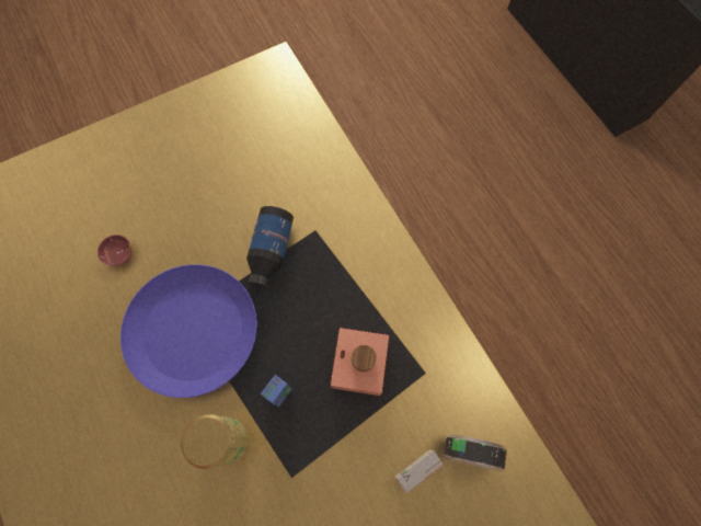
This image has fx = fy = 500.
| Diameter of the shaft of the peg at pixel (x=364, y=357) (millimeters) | 37 mm |
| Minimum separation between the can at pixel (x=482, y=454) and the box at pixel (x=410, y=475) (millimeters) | 7 mm |
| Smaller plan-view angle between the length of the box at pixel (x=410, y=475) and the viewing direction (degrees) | 53 deg |
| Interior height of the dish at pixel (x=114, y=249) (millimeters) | 11 mm |
